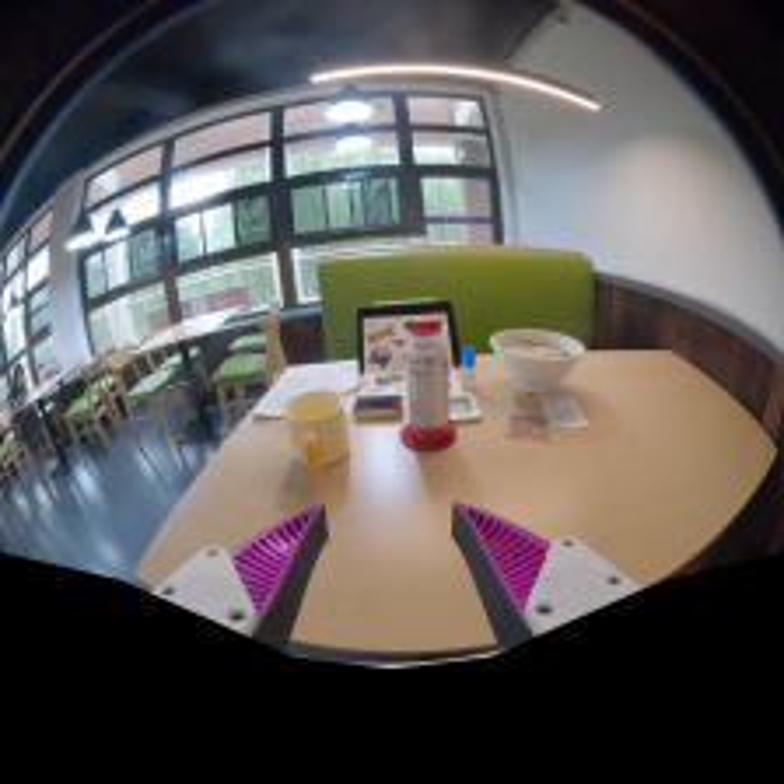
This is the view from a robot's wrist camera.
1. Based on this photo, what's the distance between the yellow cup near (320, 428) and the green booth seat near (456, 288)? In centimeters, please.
100.8 cm
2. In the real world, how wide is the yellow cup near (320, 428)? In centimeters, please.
7.2 cm
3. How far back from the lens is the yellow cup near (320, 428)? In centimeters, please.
39.2 cm
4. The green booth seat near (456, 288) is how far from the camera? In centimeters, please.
120.7 cm
